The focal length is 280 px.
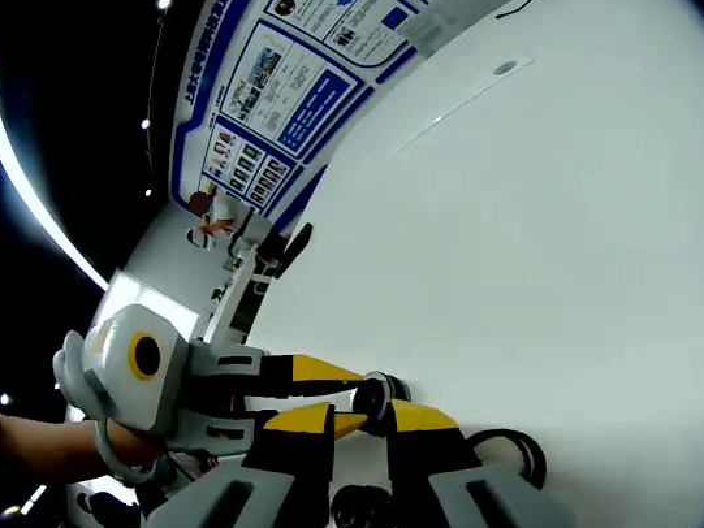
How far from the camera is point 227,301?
184.6cm

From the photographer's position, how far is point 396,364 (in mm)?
187

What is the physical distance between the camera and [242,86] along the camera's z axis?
2.007m

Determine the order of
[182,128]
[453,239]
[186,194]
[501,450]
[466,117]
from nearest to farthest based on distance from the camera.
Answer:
[501,450]
[453,239]
[466,117]
[182,128]
[186,194]

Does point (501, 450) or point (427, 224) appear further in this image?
point (427, 224)

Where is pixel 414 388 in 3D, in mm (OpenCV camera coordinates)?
(40, 79, 160)

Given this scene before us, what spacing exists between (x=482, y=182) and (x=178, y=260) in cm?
461.8

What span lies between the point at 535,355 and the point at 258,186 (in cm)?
344.1

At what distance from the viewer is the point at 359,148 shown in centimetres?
67.9

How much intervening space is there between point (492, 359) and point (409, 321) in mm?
80

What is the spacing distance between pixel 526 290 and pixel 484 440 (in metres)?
0.082

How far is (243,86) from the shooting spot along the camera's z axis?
200.2cm

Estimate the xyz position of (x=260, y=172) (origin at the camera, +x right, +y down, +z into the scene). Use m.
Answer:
(-1.051, -1.062, 2.949)

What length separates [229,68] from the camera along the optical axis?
1.843 metres

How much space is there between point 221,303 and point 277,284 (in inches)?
74.87

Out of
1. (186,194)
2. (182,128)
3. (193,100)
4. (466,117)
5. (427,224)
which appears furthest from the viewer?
(186,194)

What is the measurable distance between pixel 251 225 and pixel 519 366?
2.277 meters

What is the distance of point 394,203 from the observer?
329 mm

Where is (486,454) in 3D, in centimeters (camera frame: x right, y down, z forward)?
(6.3, 9.0, 9.6)

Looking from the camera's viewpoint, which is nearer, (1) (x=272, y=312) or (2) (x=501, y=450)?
(2) (x=501, y=450)

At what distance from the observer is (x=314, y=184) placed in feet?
9.652

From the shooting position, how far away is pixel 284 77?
6.189 ft
